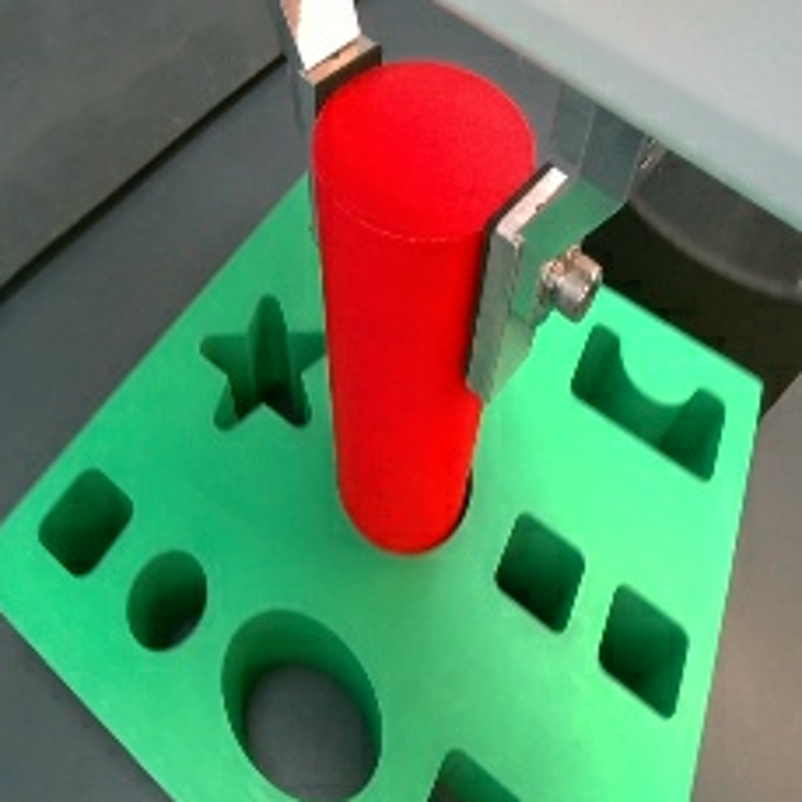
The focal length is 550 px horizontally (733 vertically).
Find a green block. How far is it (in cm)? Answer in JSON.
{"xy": [548, 663], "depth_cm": 18.3}
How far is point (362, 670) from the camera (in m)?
0.182
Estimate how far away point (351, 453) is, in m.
0.166
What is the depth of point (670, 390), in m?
0.238
